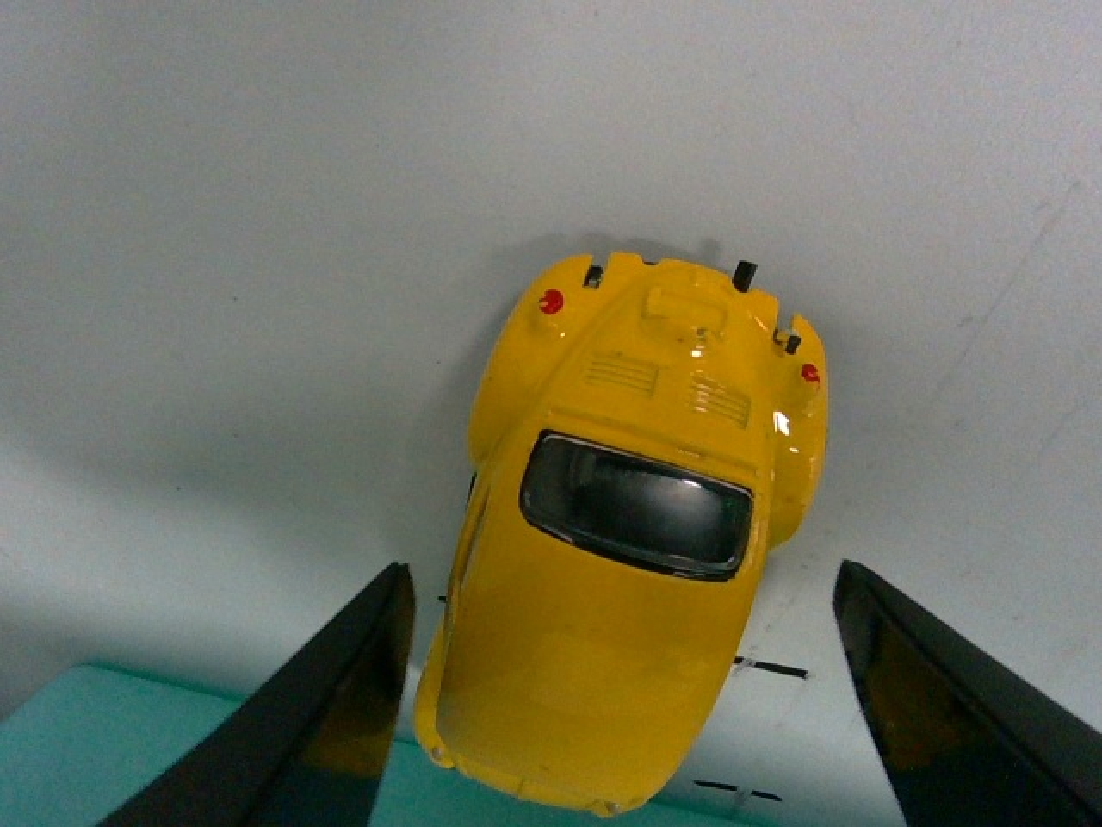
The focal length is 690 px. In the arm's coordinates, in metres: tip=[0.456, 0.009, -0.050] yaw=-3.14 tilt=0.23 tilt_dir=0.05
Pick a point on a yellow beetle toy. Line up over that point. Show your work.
Yellow beetle toy: at (629, 552)
Where the gripper would land: (610, 567)
Error right in the image: about 0.003 m
Error up in the image: about 0.017 m
Image right, in the arm's axes = (cos(yaw), sin(yaw)) = (cos(-3.14), sin(-3.14)) = (-1.000, -0.002)
Image up, in the arm's axes = (-sin(yaw), cos(yaw)) = (0.002, -1.000)
Move = error right * image right + error up * image up = 0.003 * (-1.000, -0.002) + 0.017 * (0.002, -1.000) = (-0.003, -0.017) m
Target = tip + move = (0.456, 0.009) + (-0.003, -0.017) = (0.453, -0.008) m
Length of the move = sqrt((-0.003)^2 + (-0.017)^2) = 0.017 m
Lined up to begin with (within 0.02 m)? 0.017 < 0.02, so yes
